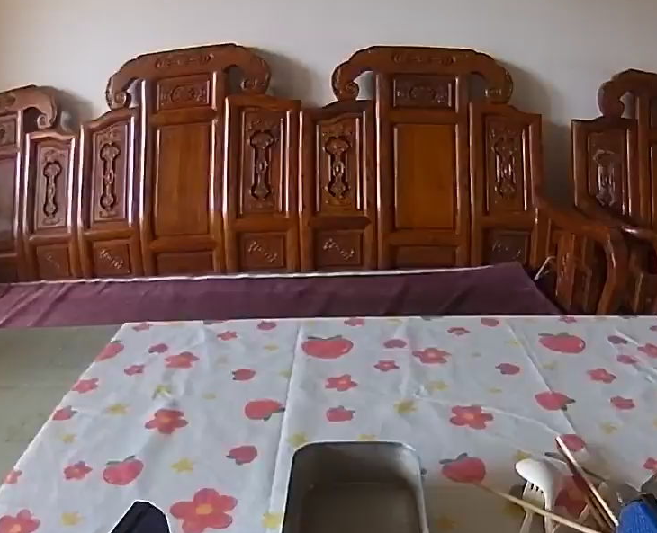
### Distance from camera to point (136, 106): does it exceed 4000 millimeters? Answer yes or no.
no

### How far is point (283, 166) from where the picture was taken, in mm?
roughly 1594 millimeters

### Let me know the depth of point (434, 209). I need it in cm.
roughly 157.0 centimeters

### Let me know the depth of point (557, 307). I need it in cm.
roughly 125.8 centimeters

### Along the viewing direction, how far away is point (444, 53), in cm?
roughly 151.8 centimeters

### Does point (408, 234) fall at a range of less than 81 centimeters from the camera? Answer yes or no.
no

